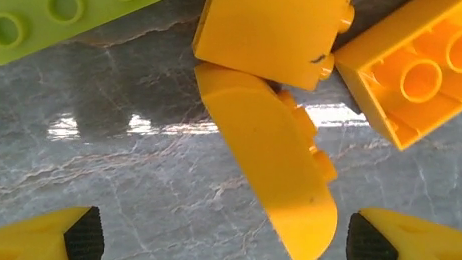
With the orange block at (276, 20) and the rounded orange brick at (270, 160) compared, the object at the smaller distance from the fingertips is the rounded orange brick.
Measured against the orange block at (276, 20), the upturned orange brick at (435, 70) falls to the right in the image.
best vertical move in the frame to get away from the upturned orange brick at (435, 70): down
